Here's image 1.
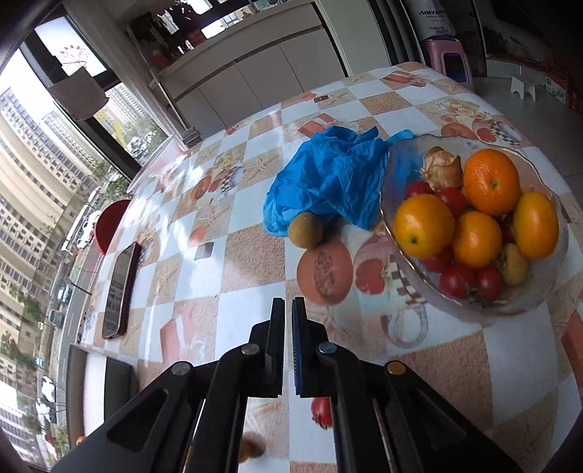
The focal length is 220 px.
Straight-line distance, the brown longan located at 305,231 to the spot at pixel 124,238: 409 mm.
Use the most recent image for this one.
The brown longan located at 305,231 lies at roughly 160 mm from the camera.
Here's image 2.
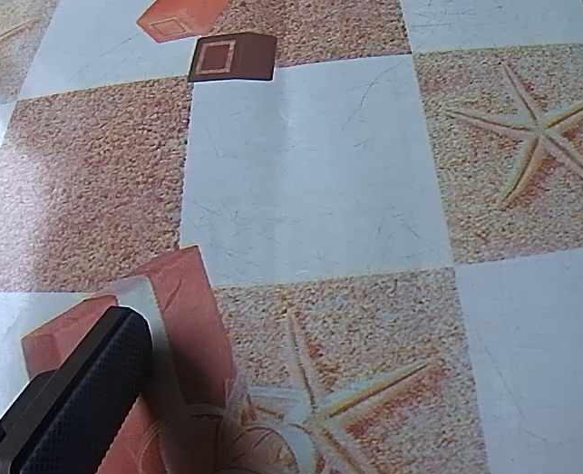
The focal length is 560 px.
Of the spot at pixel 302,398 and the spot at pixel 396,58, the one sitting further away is the spot at pixel 396,58.
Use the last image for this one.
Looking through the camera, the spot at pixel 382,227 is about 128 mm away.
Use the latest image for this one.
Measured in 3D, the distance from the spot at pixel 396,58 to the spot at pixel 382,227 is 55 mm.
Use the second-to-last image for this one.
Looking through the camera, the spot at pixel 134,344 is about 210 mm away.
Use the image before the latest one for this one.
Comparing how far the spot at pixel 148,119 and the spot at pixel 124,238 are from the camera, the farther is the spot at pixel 148,119.
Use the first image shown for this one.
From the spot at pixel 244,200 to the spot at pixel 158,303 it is 157 mm.
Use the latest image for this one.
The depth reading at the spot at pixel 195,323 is 124 mm.
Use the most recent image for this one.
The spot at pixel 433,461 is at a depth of 103 mm.
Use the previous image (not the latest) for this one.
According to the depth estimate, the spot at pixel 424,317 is 112 mm from the camera.
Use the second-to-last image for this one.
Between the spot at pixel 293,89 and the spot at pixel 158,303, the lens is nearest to the spot at pixel 158,303.
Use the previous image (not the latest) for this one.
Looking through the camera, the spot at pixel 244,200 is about 246 mm away.
